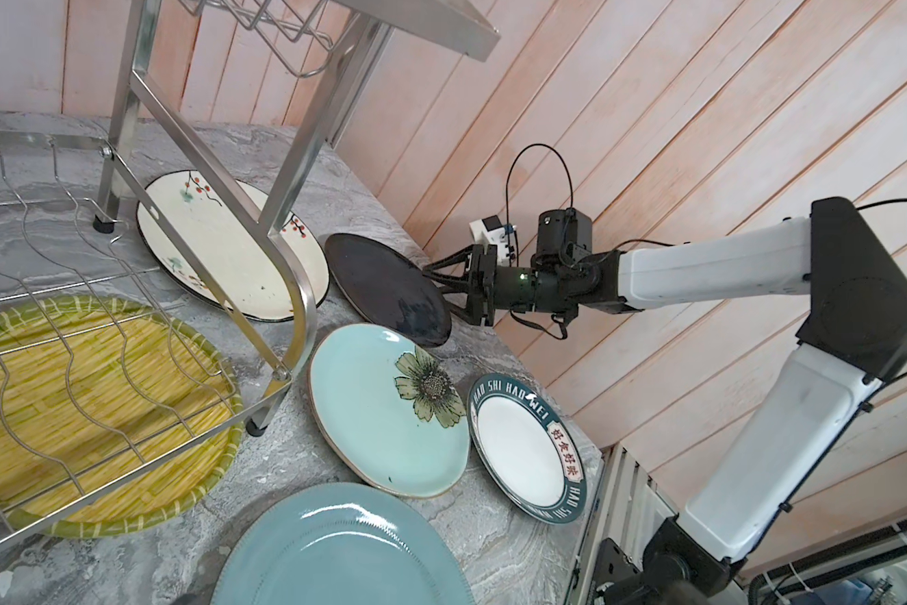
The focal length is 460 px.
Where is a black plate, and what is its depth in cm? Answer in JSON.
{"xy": [385, 288], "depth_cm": 61.8}
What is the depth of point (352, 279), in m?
0.588
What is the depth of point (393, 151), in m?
0.812
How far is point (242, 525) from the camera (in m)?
0.350
